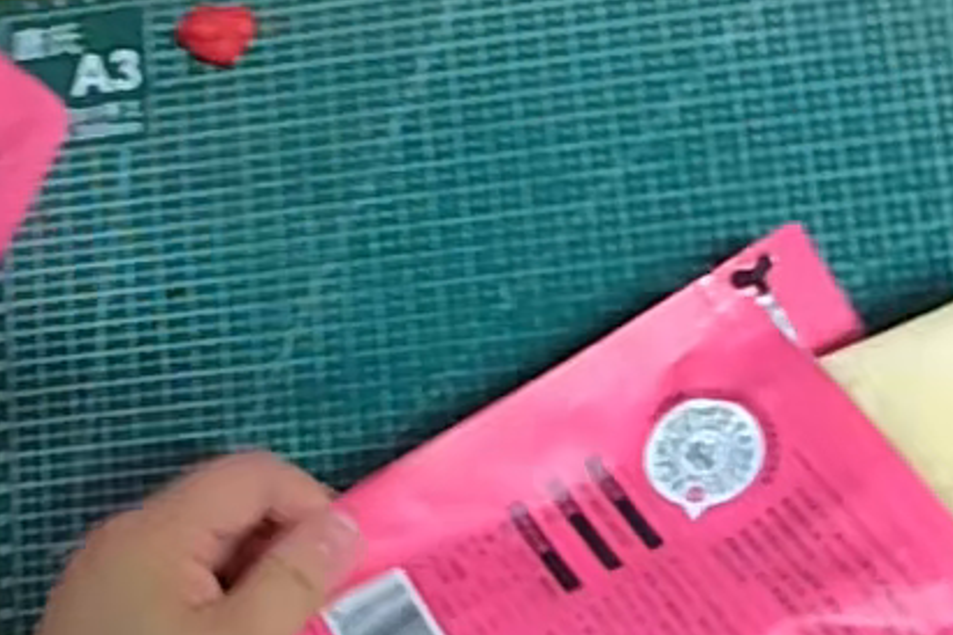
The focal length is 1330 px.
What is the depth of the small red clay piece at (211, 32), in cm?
43.3
